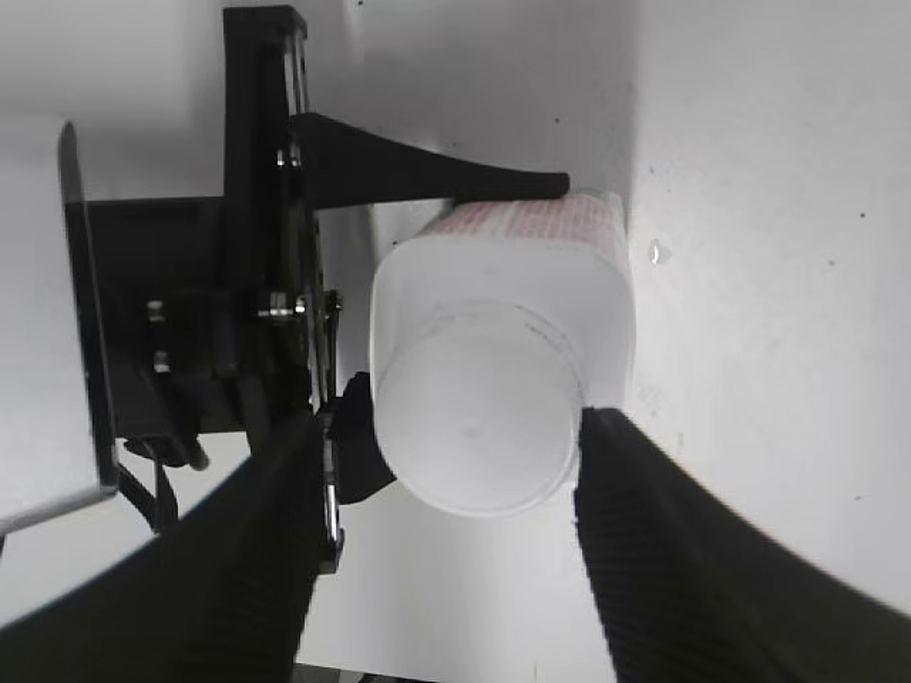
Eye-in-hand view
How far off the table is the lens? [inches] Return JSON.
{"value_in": 9.0}
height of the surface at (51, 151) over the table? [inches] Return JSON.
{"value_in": 5.1}
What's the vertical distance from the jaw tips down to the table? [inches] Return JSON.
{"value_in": 5.1}
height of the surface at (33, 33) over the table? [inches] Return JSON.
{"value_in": 0.0}
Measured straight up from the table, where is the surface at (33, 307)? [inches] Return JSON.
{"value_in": 5.6}
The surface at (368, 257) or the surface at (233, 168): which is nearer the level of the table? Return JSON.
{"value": "surface at (368, 257)"}
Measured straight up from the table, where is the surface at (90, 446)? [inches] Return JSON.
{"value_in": 5.6}
